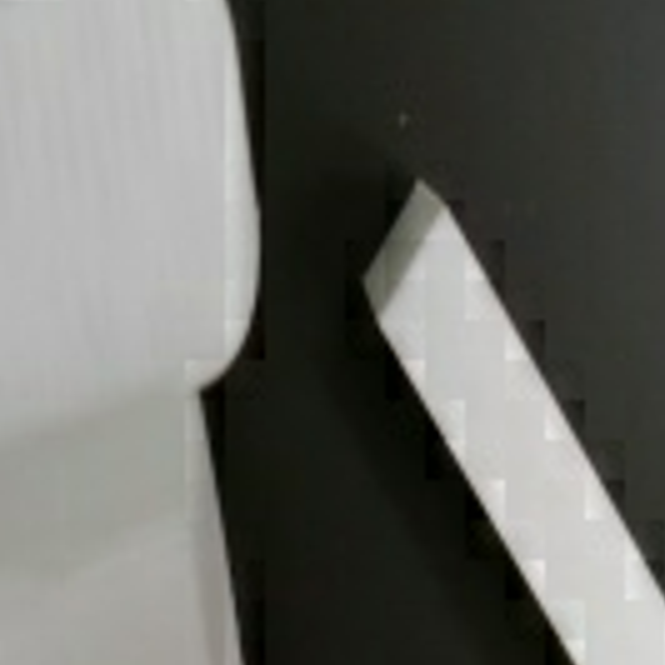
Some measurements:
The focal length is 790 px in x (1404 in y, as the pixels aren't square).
Question: What's the depth of point (637, 17) in this frame? No need to be exact.
Answer: 8 inches

Question: How far is point (332, 37) away from point (637, 17)? No need to be exact.
Answer: 3 inches

Question: What distance separates point (292, 307) from the camera? No need to be exact.
Answer: 8 inches

Question: Estimate how far from the lens point (147, 67) is. No need to be exact.
Answer: 4 inches

